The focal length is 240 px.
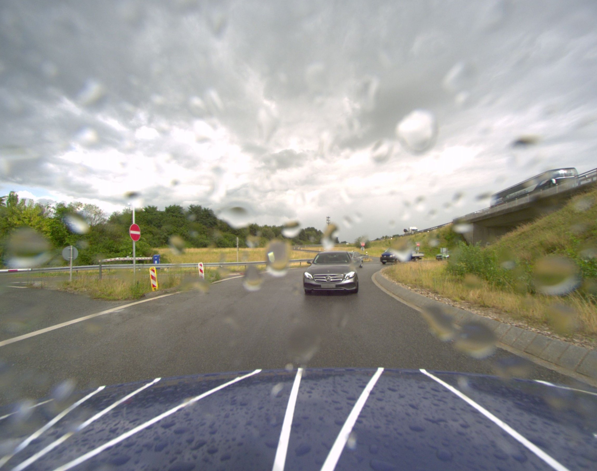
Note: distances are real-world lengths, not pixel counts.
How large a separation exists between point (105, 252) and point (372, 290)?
32.7 metres

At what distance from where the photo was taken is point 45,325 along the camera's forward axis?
18.5 feet

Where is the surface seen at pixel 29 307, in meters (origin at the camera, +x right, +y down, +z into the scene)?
(-8.46, 2.30, 7.47)

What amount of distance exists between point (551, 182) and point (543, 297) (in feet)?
99.8

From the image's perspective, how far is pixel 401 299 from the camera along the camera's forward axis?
700 cm

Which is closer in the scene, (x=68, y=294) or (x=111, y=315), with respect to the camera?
(x=111, y=315)

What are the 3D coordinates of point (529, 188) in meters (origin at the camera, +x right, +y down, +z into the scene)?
(29.53, -5.98, 30.49)

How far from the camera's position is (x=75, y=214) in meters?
28.0

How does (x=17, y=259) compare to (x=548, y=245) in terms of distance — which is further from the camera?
(x=17, y=259)

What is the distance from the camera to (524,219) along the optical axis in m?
30.3

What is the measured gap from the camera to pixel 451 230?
47270mm

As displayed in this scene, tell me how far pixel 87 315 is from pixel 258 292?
5143 millimetres

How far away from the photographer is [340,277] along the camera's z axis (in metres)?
7.53

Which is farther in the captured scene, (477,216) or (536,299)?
(477,216)

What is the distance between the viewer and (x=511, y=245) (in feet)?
48.4

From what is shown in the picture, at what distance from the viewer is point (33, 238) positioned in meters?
23.6

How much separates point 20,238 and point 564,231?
43.4m

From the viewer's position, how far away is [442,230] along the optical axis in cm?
4902

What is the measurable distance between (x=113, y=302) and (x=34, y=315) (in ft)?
5.82

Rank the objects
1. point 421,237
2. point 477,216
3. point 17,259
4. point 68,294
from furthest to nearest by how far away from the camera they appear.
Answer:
point 421,237 → point 477,216 → point 17,259 → point 68,294

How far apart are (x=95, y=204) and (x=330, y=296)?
37.0 metres

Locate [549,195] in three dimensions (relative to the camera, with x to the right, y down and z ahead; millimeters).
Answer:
(25131, -4002, 23824)

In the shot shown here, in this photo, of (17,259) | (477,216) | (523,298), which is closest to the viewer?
(523,298)
